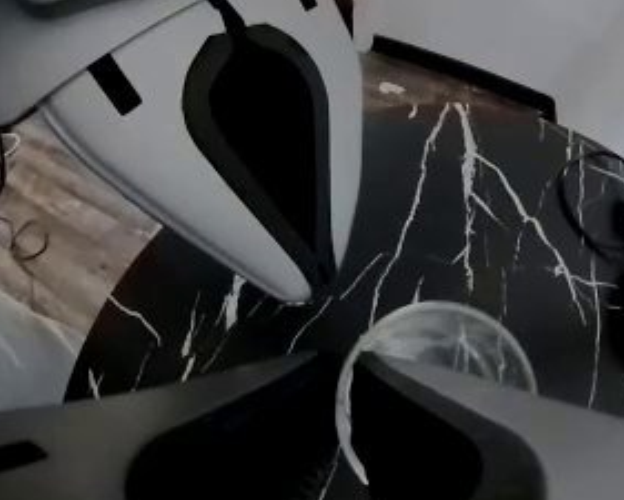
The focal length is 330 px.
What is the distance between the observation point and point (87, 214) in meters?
1.105

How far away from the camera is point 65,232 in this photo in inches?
42.57

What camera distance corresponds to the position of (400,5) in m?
1.211

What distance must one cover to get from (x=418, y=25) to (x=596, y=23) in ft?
2.550

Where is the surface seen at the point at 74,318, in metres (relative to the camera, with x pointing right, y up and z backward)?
(-0.747, -0.235, -0.978)

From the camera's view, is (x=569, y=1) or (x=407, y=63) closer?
(x=569, y=1)

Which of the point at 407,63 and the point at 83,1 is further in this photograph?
the point at 407,63

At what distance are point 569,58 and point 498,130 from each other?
1299 millimetres

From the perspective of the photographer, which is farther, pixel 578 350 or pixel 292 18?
pixel 578 350

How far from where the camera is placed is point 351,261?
0.290 metres

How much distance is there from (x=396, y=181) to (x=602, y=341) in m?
0.259

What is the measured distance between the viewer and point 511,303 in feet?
0.891

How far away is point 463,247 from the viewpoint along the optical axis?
0.961 feet

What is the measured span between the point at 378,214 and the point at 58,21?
0.907 ft

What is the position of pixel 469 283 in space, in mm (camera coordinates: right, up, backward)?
(138, -33, -280)

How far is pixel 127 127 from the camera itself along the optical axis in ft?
0.290

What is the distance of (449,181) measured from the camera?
322 mm

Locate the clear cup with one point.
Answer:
[447, 345]
